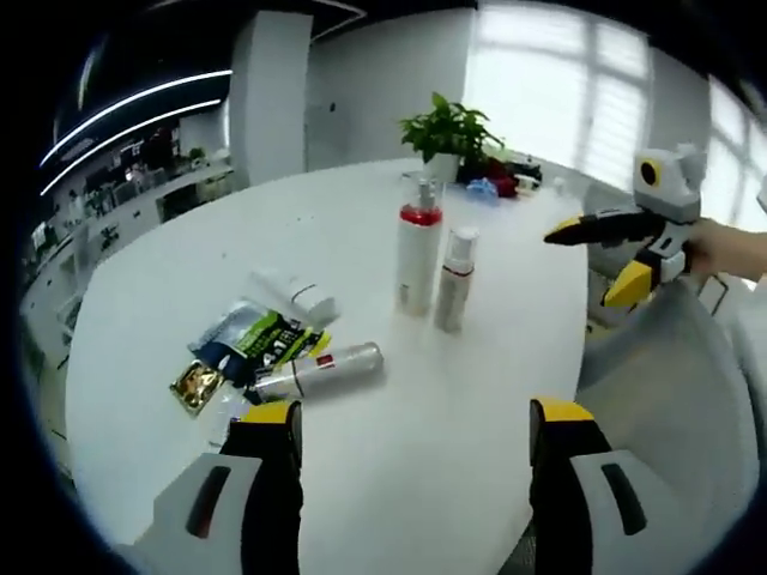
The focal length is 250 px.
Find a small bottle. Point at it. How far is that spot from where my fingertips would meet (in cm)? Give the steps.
Where the fingertips would meet: at (402, 392), depth ≈ 12.4 cm
Small bottle: at (459, 258), depth ≈ 24.0 cm
Forward = object depth - fingertip depth = 24.0 - 12.4 = 11.6 cm
Right of the fingertips ≈ 5.3 cm
Down from the fingertips ≈ -8.6 cm
Total distance = √(forward² + right² + down²) = √(11.6² + 5.3² + (-8.6)²) = 15.4 cm
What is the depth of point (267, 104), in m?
1.70
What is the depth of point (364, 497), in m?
0.14
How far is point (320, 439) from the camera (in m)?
0.18
